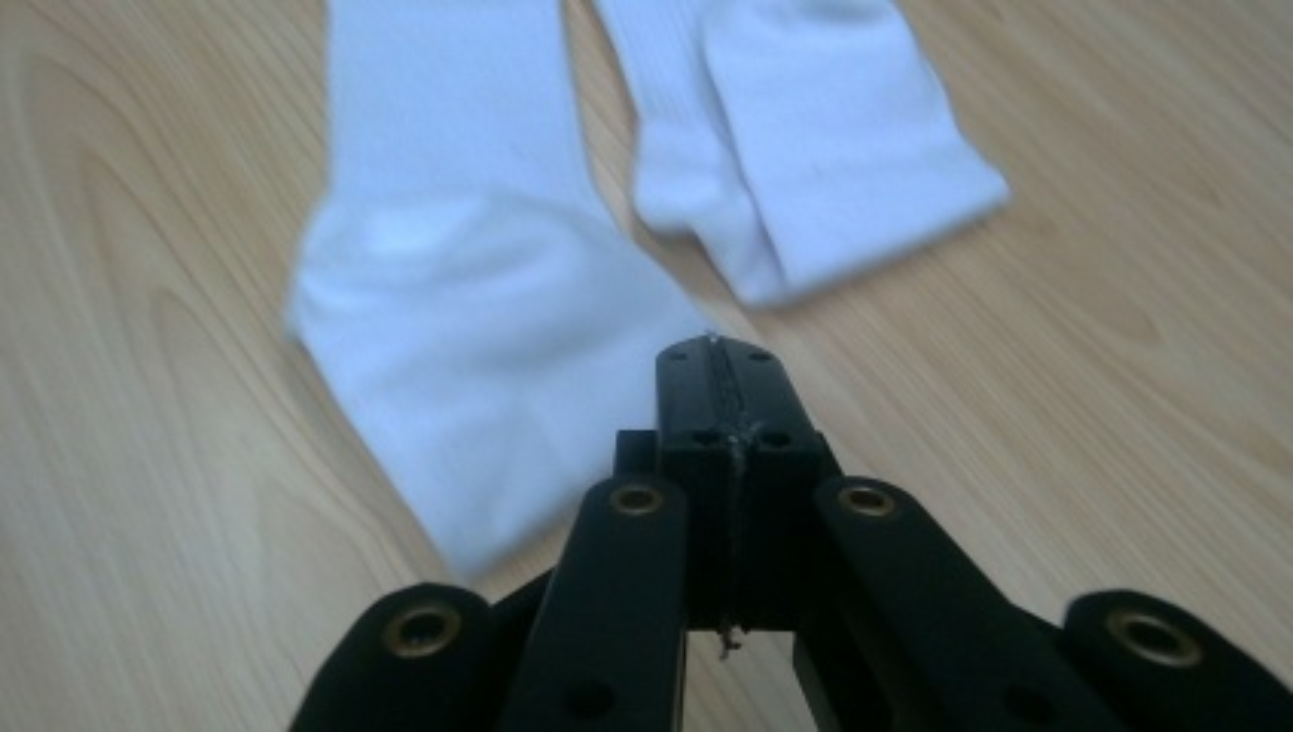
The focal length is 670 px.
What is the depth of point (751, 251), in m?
0.177
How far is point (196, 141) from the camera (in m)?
0.182
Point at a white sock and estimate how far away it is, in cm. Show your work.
Position in the image: (693, 199)
Opposite edges: (634, 166), (731, 140)
Span in the image = √((731 - 634)² + (166 - 140)²) = 100 px
Real span ≈ 2.9 cm
Depth = focal length · real span / span in the image = 670 · 2.9 / 100 = 19.4 cm
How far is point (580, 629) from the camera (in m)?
0.055
